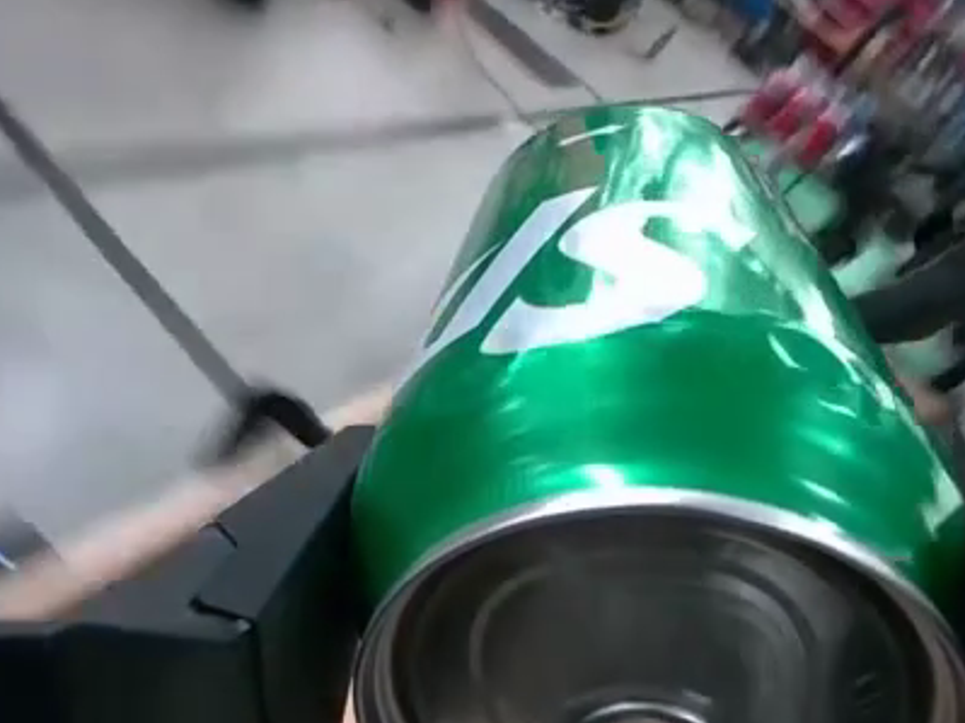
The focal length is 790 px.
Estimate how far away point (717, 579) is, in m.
0.071
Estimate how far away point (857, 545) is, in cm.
6.6
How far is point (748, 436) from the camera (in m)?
0.071
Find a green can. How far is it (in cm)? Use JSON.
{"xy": [666, 528], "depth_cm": 7.0}
